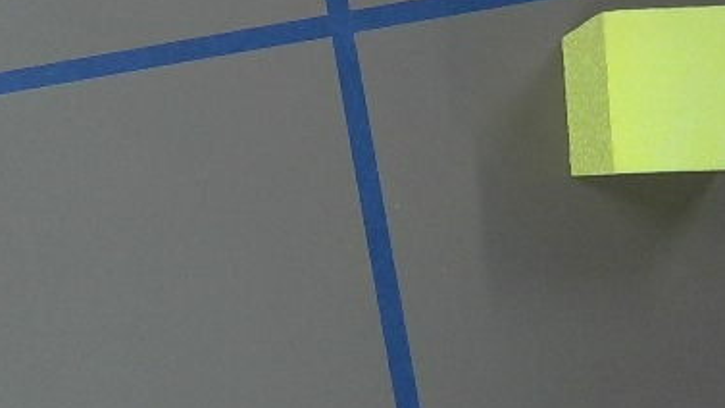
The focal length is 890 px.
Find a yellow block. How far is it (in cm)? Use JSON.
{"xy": [672, 89], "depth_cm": 32.5}
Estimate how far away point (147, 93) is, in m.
0.41
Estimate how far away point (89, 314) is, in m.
0.40
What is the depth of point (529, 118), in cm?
39.0
